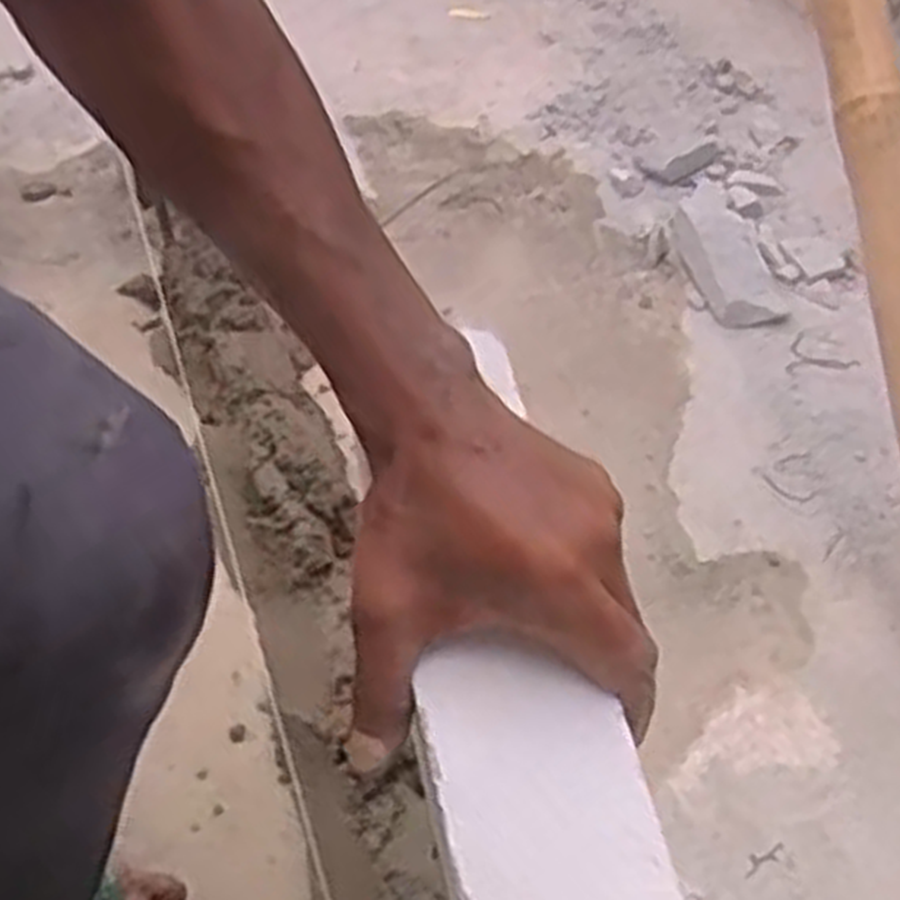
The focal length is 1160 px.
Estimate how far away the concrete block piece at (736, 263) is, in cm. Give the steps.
Opposite edges: (698, 183), (774, 323)
Actual size: about 17.2 cm
Apparent size = sqrt((774 - 698)^2 + (323 - 183)^2) = 159 px
Distance from the camera = focal length * actual size / apparent size = 1160 * 17.2 / 159 = 125.5 cm
